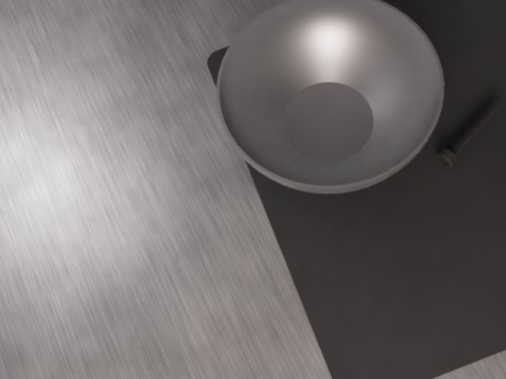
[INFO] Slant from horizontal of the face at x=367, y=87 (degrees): 34°
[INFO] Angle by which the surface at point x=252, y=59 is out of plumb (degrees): 34°
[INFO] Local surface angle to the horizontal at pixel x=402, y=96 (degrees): 43°
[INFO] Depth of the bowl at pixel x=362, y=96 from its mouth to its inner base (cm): 6 cm
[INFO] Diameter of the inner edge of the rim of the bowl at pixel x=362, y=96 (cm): 16 cm
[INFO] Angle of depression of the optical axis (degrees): 68°
